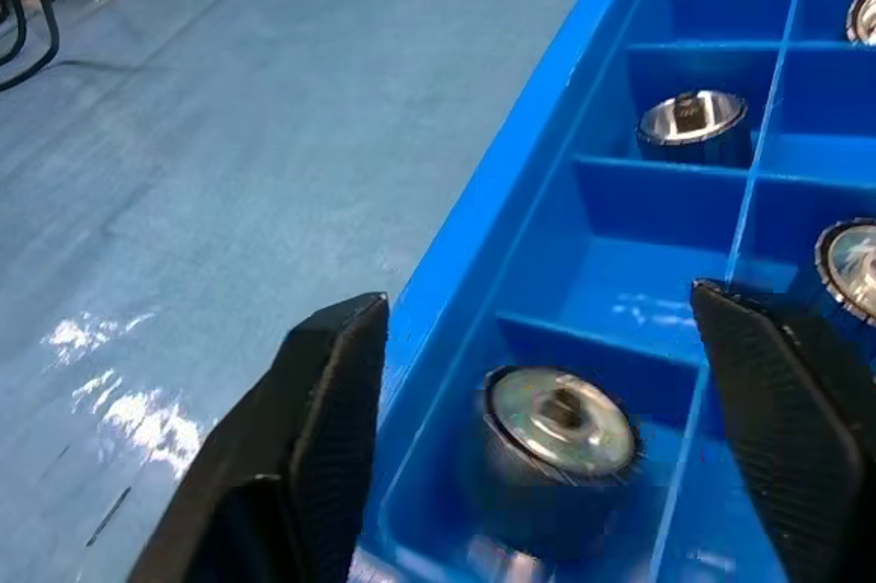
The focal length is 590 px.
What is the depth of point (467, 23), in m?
0.33
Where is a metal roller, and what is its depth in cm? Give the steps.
Position in the image: (700, 126)
Edges: (640, 121), (750, 130)
Size in the image = sqrt((750 - 640)**2 + (130 - 121)**2) = 110 px
Actual size ~ 3.3 cm
Distance from the camera = focal length * actual size / size in the image = 590 * 3.3 / 110 = 17.7 cm
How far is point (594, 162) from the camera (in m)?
0.17
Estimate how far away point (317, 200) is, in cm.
25.7
